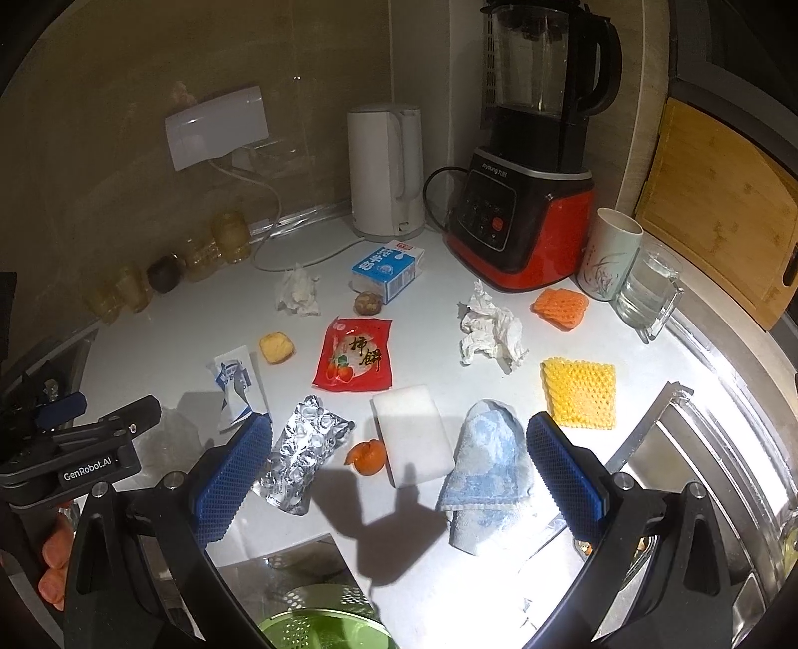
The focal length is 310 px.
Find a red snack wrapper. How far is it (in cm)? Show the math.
Position in the image: (353, 363)
Edge pixels: (320, 354), (388, 354)
Apparent span = 388 − 320 = 68 px
Real span ≈ 8.4 cm
Distance = focal length × real span / apparent span = 310 × 8.4 / 68 = 38.3 cm
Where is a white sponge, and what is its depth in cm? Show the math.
Position in the image: (411, 427)
Edge pixels: (384, 442), (443, 427)
Apparent span = √((443 − 384)² + (442 − 427)²) = 61 px
Real span ≈ 5.8 cm
Distance = focal length × real span / apparent span = 310 × 5.8 / 61 = 29.5 cm
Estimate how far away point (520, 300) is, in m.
0.441
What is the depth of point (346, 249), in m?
0.552
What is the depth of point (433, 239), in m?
0.568
